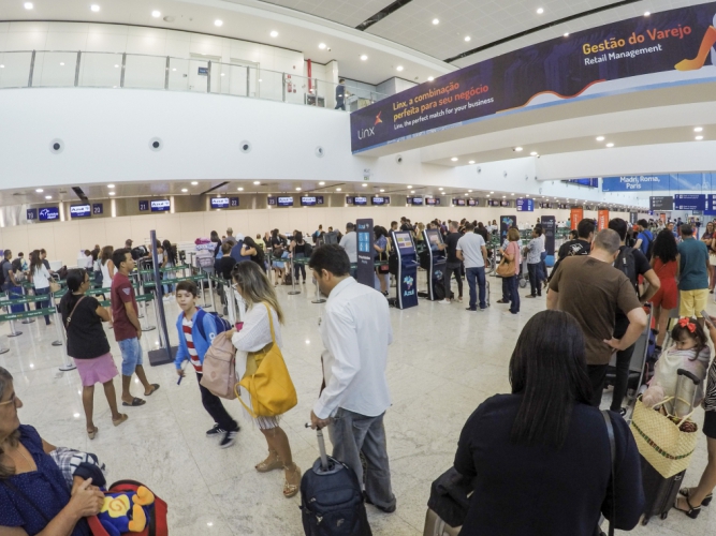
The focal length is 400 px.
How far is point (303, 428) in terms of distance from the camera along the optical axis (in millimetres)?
3863

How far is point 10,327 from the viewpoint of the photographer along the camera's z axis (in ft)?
29.6

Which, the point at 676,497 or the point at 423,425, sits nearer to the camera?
the point at 676,497

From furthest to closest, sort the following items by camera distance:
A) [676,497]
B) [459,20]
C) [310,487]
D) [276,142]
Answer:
[459,20] > [276,142] > [676,497] > [310,487]

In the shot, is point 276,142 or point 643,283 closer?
point 643,283

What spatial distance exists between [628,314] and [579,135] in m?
9.85

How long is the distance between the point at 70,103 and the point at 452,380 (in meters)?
10.9

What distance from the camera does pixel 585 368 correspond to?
3.75 ft

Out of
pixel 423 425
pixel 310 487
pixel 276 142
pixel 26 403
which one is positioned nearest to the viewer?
pixel 310 487

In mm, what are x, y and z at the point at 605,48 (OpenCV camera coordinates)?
(4619, -4090, 7332)

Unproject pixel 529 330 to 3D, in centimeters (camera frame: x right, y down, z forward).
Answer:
(52, 19, 120)

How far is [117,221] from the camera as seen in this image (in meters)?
15.3

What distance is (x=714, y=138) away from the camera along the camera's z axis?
37.7ft

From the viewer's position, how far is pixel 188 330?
11.8ft

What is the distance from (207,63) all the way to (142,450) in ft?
36.7

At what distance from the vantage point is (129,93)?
10267 mm

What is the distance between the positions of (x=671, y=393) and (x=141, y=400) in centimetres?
493

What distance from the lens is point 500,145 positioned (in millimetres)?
12287

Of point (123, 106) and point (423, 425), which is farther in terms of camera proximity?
point (123, 106)

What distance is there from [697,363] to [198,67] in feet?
41.9

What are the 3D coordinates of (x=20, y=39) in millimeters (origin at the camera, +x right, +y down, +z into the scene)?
(-11297, -7681, 13372)

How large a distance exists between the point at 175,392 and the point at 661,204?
3031 cm

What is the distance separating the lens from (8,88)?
9398 millimetres
